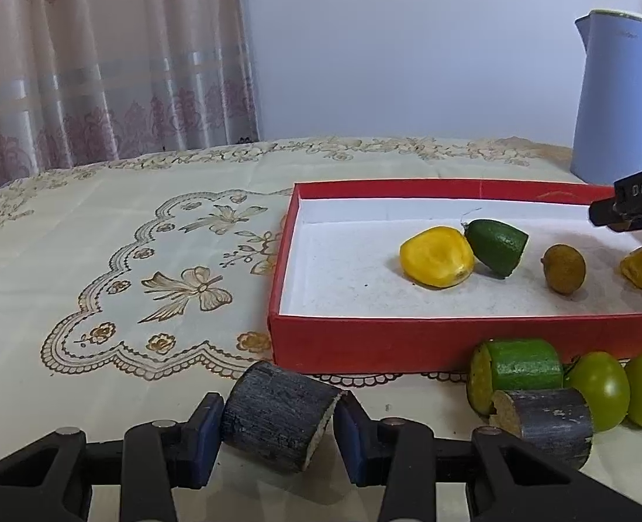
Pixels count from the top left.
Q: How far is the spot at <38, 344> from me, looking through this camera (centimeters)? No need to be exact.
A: Around 23 centimeters
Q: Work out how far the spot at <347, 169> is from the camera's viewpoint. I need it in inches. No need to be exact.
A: Around 19 inches
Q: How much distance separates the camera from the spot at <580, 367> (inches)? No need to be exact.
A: Around 6 inches
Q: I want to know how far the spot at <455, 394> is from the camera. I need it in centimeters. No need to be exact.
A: Around 19 centimeters
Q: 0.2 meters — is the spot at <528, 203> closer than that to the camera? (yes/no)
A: No
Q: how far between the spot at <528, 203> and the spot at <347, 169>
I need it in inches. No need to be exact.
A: Around 8 inches
